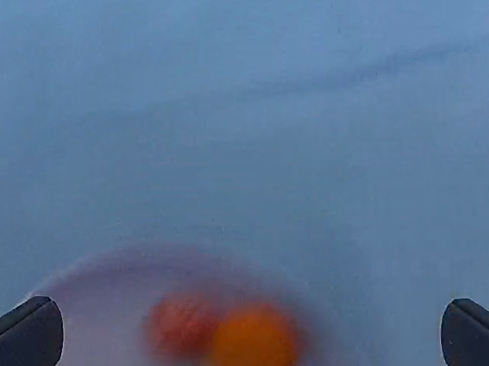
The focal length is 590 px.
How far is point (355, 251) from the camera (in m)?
0.268
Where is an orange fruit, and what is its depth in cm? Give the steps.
Pixel: (253, 351)
Opposite edges: (210, 347), (299, 347)
Span in pixels = 299 − 210 = 89 px
Actual span ≈ 3.6 cm
Distance from the camera = focal length × actual span / span in pixels = 590 × 3.6 / 89 = 23.9 cm
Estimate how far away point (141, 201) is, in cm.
30.4
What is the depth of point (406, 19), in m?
0.316
